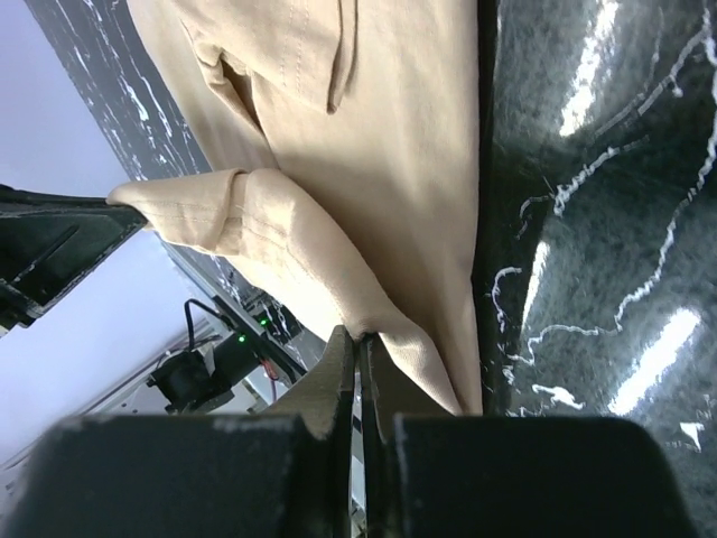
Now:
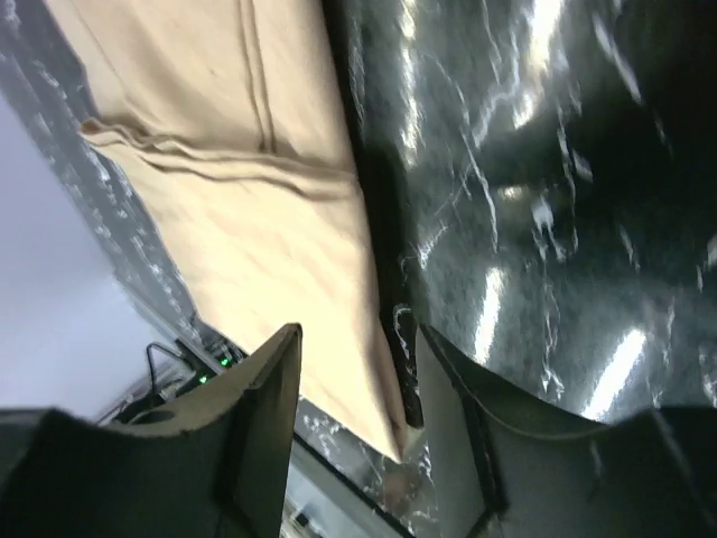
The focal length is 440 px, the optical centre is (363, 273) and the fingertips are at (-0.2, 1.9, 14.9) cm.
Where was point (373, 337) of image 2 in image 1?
[461, 306]
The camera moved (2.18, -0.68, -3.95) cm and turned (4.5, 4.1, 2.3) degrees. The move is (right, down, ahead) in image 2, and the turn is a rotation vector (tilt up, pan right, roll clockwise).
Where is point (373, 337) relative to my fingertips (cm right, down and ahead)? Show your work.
In image 1: (461, 306)
Lens distortion: small
Without the rotation = (461, 306) rotated by (-4.5, -4.1, -2.3) degrees = (431, 337)
Shift in x = 431 − 373 = 58 px
Pixels from centre = 431 − 363 = 68 px
Depth = (focal length × move right − pixels from centre × move ahead) ÷ shift = (440 × 2.18 − 68 × (-3.95)) ÷ 58 = (959.2 − (-268.6)) ÷ 58 = 1227.8 ÷ 58 = 21.2 cm
Right of the camera = (x − centre x) × depth ÷ focal length = (373 − 363) × 21.2 ÷ 440 = 0.5 cm
Down from the camera = (y − centre y) × depth ÷ focal length = (337 − 273) × 21.2 ÷ 440 = 3.1 cm
Offset = (right, down, depth) − fingertips = (0.5, 3.1, 21.2) − (-0.2, 1.9, 14.9) = (0.7, 1.2, 6.3) cm
Would the fingertips close on that exact spot? no
